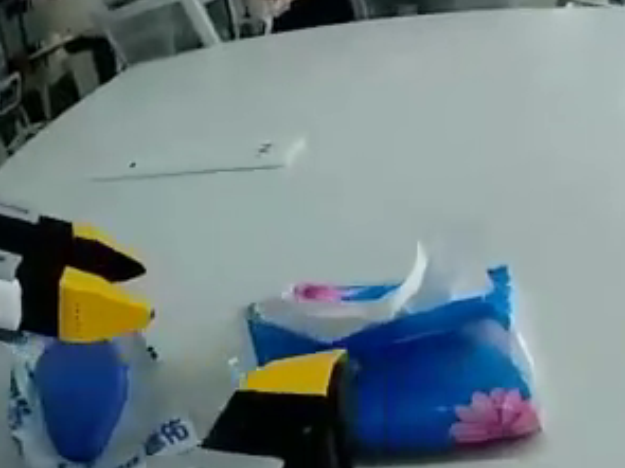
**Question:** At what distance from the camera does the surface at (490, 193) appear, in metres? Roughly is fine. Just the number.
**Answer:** 0.32

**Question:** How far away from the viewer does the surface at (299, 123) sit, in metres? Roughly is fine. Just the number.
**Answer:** 0.51

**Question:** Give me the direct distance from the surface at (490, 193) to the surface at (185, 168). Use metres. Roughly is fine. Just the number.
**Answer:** 0.34

